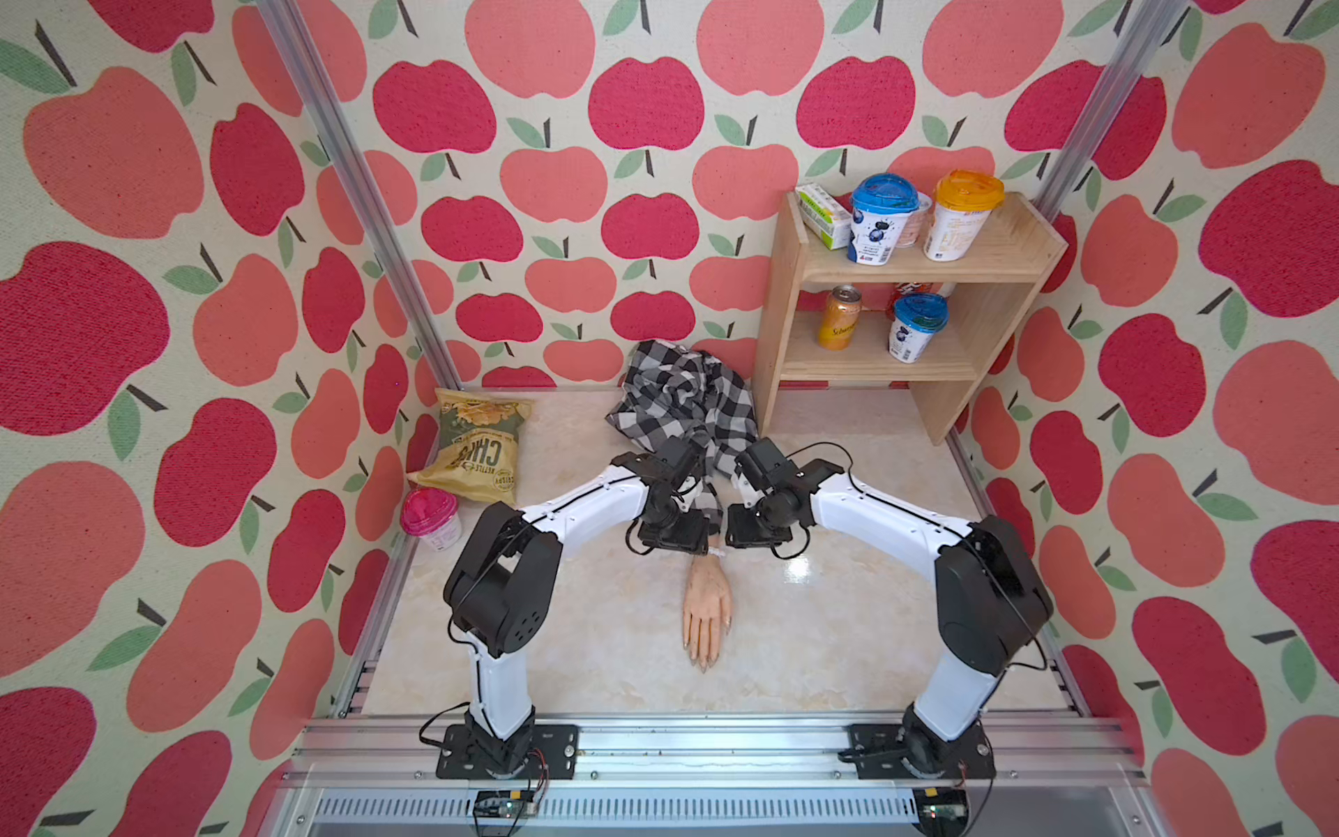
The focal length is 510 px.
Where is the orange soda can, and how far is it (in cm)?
(841, 308), 93.2 cm
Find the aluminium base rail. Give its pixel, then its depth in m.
(644, 767), 0.752 m
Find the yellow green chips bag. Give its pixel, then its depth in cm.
(478, 434), 104.1 cm
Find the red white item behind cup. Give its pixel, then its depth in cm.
(944, 289), 106.5 cm
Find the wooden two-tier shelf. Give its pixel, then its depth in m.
(1007, 255), 0.829 m
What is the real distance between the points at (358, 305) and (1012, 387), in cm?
124.4
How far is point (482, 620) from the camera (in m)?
0.501
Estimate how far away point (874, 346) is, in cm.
101.6
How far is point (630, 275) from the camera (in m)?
1.049
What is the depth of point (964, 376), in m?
0.965
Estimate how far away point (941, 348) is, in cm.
97.0
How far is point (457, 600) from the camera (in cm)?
51.5
